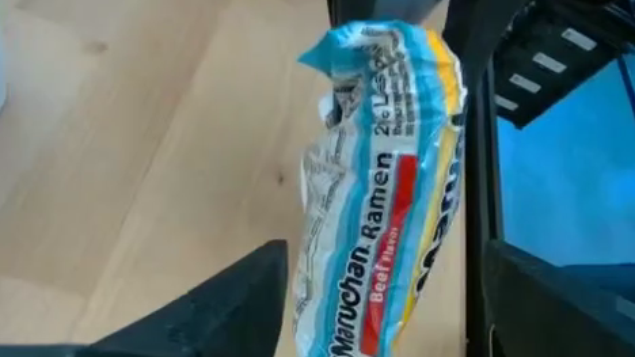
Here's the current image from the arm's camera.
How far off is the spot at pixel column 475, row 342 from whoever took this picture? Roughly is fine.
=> It's roughly 24 centimetres from the lens.
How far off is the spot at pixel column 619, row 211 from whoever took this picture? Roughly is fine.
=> It's roughly 167 centimetres from the lens.
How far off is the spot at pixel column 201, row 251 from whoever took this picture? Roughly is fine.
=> It's roughly 22 centimetres from the lens.
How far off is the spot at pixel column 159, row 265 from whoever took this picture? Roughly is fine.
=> It's roughly 21 centimetres from the lens.
